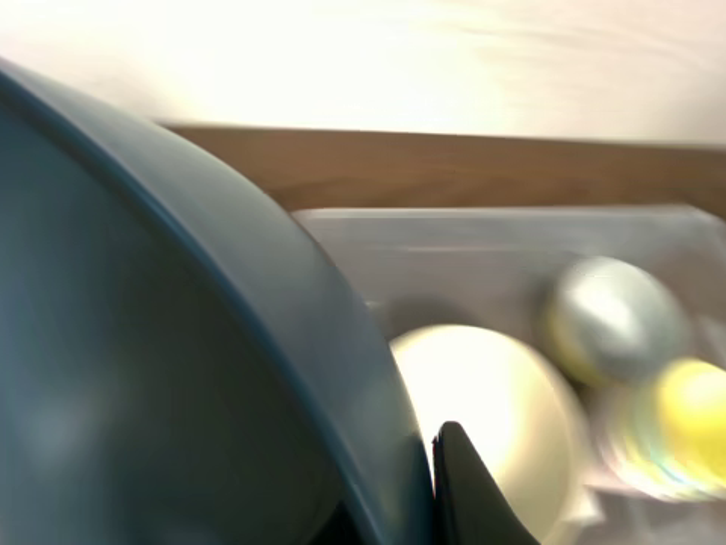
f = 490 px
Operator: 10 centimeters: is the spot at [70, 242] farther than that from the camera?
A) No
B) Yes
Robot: B
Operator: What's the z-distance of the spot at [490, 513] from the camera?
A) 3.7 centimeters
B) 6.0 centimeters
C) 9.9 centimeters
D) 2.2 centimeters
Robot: B
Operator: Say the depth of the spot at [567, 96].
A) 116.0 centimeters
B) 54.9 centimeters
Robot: B
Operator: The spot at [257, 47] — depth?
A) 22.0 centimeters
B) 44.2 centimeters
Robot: B
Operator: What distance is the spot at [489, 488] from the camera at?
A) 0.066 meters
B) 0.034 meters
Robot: A
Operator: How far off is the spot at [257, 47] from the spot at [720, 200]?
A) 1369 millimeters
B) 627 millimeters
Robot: B
